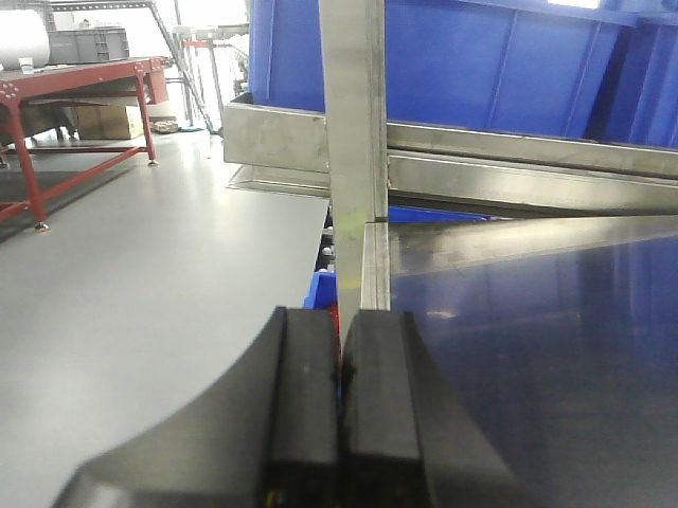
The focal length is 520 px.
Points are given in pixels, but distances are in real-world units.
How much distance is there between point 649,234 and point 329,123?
0.352 m

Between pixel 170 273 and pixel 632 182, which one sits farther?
pixel 170 273

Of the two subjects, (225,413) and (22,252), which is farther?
(22,252)

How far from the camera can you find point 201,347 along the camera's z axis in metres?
1.708

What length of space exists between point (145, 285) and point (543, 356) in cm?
194.6

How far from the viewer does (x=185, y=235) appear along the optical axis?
101.15 inches

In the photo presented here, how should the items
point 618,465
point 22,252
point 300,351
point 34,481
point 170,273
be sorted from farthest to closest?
point 22,252
point 170,273
point 34,481
point 618,465
point 300,351

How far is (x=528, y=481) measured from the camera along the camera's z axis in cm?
26.0

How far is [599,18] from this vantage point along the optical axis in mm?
619

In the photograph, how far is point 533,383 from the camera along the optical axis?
0.329m

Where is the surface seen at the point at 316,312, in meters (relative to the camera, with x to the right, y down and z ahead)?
(-0.002, 0.018, 0.112)

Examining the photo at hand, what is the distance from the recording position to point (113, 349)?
1699mm

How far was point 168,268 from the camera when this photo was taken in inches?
88.12

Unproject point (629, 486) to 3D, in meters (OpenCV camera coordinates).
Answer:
(0.147, 0.125, 0.255)

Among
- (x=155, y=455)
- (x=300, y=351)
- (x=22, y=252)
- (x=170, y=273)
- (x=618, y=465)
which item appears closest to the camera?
(x=155, y=455)

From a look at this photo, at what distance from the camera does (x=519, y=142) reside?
604 mm

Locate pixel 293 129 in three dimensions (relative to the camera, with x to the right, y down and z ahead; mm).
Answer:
(-39, -118, 611)

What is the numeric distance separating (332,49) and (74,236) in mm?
2415

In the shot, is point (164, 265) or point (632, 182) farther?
point (164, 265)

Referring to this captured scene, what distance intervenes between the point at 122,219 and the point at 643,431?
2793 millimetres

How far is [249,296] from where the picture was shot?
2029 mm

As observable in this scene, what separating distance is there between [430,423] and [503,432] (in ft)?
0.807

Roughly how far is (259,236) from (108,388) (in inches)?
45.48
